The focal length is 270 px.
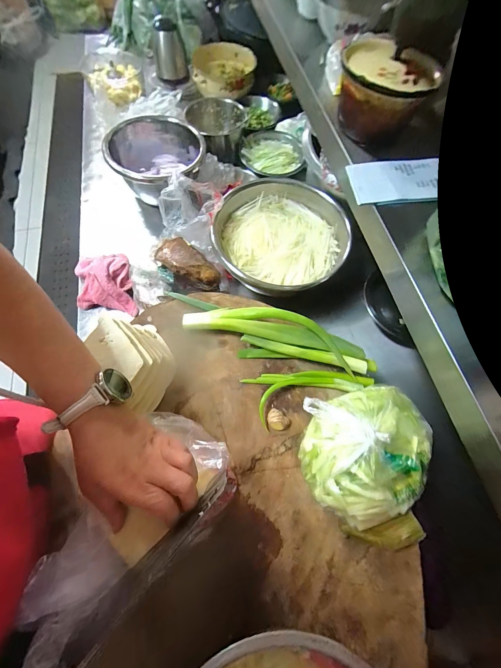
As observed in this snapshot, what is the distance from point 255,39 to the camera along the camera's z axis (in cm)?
102.5

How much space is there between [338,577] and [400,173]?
557 mm

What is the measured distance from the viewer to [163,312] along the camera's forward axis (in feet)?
1.39

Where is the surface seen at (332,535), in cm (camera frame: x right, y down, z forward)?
(10.0, 24.3, 32.1)

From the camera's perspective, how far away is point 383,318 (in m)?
0.57

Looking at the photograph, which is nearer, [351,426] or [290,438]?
[351,426]

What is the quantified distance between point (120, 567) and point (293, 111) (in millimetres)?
997

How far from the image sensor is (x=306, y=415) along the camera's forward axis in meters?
0.37

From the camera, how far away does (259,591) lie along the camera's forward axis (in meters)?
0.30

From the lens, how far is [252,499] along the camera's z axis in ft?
1.09

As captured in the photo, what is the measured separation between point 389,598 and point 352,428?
19.3cm

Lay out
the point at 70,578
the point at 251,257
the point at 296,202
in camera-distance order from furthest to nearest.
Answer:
1. the point at 296,202
2. the point at 251,257
3. the point at 70,578

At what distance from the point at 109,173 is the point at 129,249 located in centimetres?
18.0

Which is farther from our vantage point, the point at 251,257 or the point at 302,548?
the point at 251,257

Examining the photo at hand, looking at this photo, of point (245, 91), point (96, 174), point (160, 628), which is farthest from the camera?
point (245, 91)

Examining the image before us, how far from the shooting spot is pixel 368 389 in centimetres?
35.2

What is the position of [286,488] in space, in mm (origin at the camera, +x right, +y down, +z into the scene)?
(46, 196, 336)

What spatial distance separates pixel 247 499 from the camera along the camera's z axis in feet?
1.09

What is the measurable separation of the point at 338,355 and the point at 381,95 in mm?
380

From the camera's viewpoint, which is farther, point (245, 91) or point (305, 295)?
point (245, 91)

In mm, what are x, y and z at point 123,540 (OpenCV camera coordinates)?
(-126, 205, 264)

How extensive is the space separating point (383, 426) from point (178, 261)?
1.351ft

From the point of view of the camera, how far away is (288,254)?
516 millimetres
